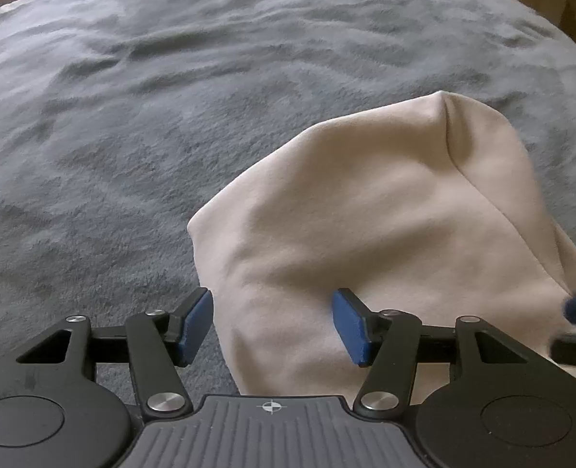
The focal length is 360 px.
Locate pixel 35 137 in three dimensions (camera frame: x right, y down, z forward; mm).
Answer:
(-243, -90, 278)

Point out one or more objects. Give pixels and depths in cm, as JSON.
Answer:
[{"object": "grey blanket", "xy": [79, 113], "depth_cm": 29.3}]

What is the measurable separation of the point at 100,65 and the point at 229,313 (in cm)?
33.8

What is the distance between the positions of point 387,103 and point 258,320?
0.757 ft

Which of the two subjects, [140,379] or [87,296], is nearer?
[140,379]

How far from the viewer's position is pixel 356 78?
12.56 inches

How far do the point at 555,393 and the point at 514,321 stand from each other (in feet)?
0.38

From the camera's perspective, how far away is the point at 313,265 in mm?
169

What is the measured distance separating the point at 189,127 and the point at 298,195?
15.0 centimetres

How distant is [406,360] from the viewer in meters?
0.08

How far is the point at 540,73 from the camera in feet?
1.18

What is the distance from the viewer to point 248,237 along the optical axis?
0.18 meters

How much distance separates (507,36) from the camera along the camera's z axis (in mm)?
408

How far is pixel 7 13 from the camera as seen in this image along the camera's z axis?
493mm

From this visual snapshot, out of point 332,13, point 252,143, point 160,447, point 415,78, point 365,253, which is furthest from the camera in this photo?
point 332,13

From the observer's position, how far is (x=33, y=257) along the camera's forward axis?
21.5cm

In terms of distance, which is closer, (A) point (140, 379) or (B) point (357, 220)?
(A) point (140, 379)

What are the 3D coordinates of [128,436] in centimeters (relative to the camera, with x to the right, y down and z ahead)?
(-2.9, 3.8, 5.4)
